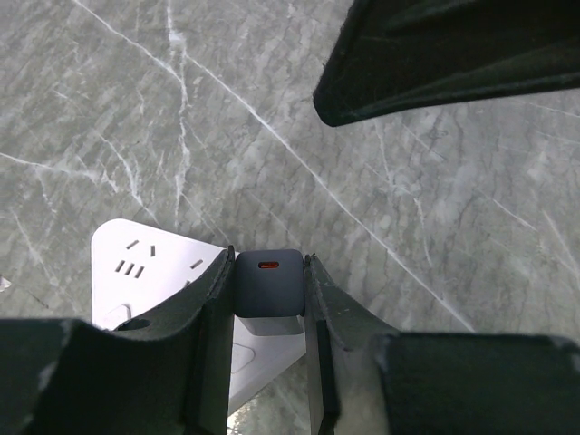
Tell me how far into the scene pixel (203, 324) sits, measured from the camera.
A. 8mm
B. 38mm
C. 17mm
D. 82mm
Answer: D
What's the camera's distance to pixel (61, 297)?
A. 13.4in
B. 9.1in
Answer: B
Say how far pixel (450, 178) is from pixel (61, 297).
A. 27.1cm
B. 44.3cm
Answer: A
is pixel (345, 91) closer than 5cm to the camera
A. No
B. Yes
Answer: A
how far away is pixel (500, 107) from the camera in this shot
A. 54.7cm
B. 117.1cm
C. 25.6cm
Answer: C
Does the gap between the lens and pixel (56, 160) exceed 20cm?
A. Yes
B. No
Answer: A
